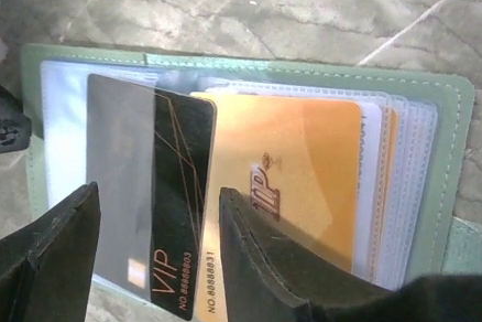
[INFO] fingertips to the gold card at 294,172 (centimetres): 4
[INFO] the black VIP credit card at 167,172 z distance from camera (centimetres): 17
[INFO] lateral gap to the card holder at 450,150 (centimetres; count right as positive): +9
